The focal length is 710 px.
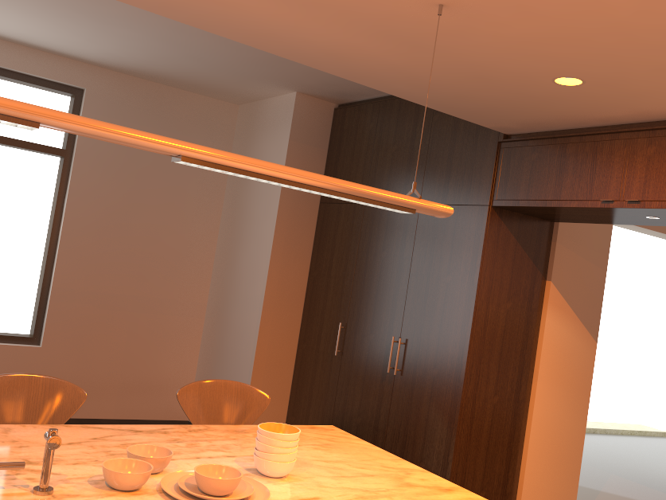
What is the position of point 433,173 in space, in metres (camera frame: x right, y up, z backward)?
(0.69, 0.53, -4.88)

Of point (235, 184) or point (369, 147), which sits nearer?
point (369, 147)

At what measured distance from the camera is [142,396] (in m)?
6.36

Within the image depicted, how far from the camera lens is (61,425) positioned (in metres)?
2.45

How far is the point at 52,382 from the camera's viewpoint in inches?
103

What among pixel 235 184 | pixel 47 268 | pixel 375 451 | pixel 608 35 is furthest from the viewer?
pixel 235 184

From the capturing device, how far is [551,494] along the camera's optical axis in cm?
487

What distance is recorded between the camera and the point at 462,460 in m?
4.43

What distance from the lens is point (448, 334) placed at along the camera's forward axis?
4.55 metres

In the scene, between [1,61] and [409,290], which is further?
[1,61]

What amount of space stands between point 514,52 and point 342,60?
33.4 inches

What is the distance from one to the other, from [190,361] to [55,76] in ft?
9.08

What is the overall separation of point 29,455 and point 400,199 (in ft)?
4.61

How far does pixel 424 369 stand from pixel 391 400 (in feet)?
1.29

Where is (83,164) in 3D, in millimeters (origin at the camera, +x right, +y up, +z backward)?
(-2116, 727, -5961)

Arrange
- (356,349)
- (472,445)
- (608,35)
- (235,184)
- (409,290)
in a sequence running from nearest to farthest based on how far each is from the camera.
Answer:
1. (608,35)
2. (472,445)
3. (409,290)
4. (356,349)
5. (235,184)

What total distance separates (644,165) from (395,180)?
196cm

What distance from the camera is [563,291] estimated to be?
15.8 feet

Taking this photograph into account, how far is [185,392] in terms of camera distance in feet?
9.63

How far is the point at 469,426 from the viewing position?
4443 mm

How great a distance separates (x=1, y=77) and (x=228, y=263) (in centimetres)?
242

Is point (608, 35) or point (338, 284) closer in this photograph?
point (608, 35)

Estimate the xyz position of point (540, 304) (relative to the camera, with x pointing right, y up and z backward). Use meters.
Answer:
(1.39, -0.36, -4.75)
